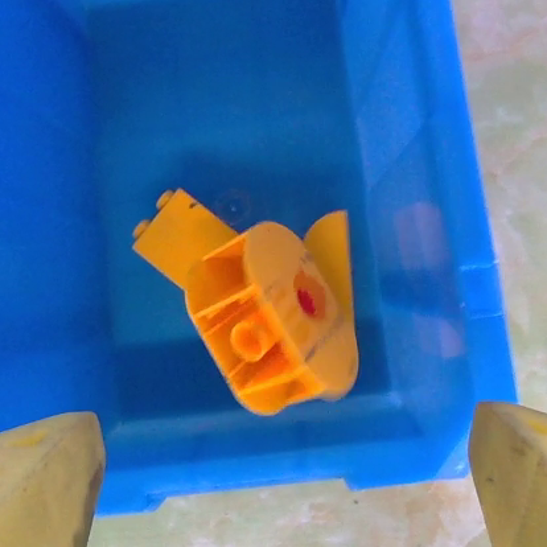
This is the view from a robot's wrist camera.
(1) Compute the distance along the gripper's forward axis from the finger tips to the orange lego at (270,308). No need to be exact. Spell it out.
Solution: Seventy-seven millimetres
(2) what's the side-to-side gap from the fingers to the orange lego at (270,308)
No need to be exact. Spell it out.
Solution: Left four millimetres
